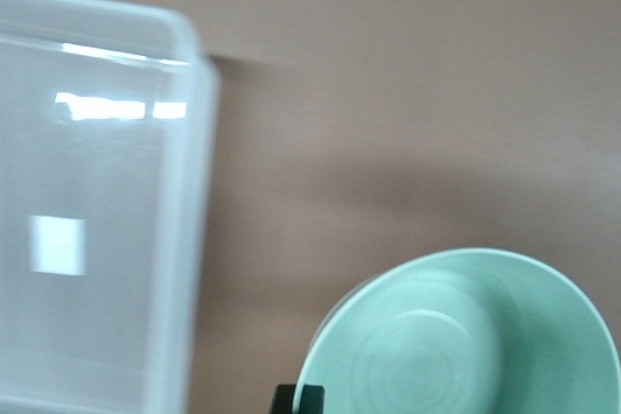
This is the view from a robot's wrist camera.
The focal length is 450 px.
[INFO] the white label - width: 4 centimetres
[INFO] the white label range from camera: 36 centimetres
